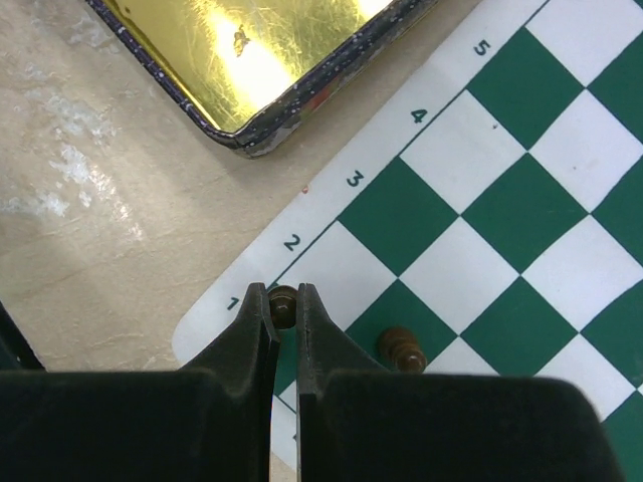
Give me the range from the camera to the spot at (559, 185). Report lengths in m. 0.191 m
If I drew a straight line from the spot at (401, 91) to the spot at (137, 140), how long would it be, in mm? 112 mm
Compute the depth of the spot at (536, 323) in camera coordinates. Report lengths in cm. 19.5 cm
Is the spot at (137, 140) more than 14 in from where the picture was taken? nope
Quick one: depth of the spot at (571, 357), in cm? 19.7 cm
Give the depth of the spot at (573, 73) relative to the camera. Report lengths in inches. 7.4 in
